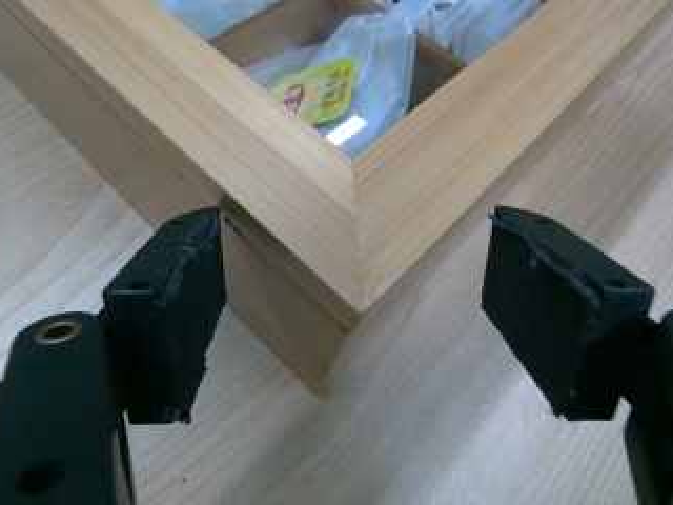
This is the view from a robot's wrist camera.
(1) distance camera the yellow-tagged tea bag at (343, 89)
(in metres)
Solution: 0.125
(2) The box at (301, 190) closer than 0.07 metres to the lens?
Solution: No.
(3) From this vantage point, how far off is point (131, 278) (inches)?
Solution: 2.9
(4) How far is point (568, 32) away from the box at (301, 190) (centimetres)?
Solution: 8.9
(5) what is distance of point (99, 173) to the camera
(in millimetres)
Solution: 185
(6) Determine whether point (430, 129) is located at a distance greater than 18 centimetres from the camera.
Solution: No.
